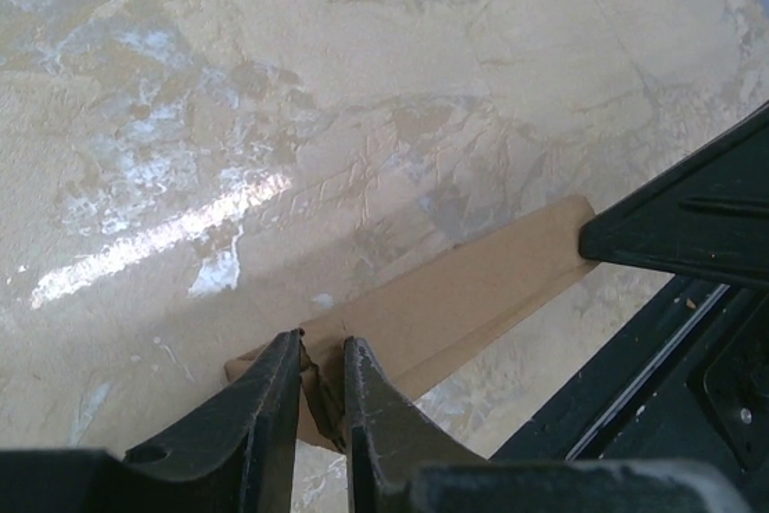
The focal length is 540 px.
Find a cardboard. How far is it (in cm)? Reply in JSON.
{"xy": [430, 320], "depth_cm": 16.2}
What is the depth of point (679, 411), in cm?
32.4
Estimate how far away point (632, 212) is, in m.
0.186
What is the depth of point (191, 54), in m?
0.235
